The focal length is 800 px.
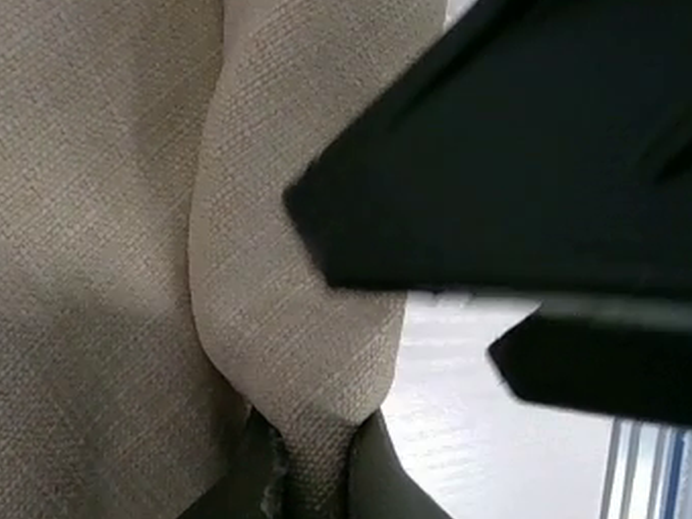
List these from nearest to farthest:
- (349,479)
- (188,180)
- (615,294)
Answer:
(615,294) → (349,479) → (188,180)

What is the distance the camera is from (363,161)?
0.08m

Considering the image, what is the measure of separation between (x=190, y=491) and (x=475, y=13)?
3.62 inches

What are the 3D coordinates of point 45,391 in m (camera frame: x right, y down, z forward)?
(-0.043, 0.019, 0.113)

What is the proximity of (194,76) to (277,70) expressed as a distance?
0.01m

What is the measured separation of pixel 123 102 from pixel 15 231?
1.03 inches

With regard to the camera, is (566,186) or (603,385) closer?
(566,186)

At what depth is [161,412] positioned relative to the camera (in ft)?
0.42

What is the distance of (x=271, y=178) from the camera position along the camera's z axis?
126mm

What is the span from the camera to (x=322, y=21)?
0.13 metres

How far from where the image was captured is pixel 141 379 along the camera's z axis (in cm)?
12.5

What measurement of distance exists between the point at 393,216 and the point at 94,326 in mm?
62

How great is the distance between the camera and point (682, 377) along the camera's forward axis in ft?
0.42

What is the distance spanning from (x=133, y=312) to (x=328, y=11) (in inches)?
2.20

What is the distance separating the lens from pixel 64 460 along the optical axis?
0.376 feet

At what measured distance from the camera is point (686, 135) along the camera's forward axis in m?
0.06

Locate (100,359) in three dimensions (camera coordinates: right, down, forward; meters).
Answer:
(-0.037, 0.015, 0.119)

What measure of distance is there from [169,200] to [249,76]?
0.02 metres

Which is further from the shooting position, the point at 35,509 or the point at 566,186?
the point at 35,509

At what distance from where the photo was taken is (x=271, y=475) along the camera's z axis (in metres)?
0.11

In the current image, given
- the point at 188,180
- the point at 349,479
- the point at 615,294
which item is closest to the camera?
the point at 615,294

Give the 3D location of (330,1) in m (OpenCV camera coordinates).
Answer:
(-0.002, -0.040, 0.126)

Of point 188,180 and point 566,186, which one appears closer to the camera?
point 566,186
